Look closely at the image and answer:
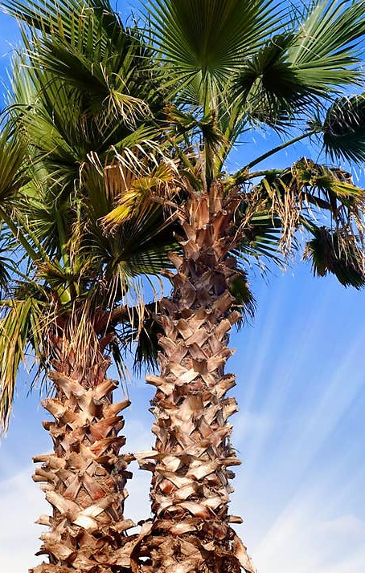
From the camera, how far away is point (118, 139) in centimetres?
991

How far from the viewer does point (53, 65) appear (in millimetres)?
9452

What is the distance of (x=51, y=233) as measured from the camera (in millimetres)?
10662

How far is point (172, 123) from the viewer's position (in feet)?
30.8

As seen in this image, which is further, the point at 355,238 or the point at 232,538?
the point at 355,238

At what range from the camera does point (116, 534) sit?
8.82 meters

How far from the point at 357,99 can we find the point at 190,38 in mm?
2096

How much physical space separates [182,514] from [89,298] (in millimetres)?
2433

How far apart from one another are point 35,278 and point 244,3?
135 inches

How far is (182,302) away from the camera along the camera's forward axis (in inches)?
350

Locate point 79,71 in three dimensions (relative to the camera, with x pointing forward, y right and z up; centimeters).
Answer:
(942, -99, 208)

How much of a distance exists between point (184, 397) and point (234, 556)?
53.7 inches

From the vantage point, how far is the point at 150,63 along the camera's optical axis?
9726 millimetres

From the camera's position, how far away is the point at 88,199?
9.66m

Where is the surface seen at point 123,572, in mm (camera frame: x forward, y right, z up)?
(8757, -518, -2499)

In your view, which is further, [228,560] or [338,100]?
[338,100]

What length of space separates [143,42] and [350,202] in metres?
2.62

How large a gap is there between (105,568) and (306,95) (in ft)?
15.9

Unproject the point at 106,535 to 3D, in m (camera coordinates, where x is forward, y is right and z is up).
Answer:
(8.74, -0.67, -2.18)

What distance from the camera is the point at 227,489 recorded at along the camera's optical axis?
8.46 meters
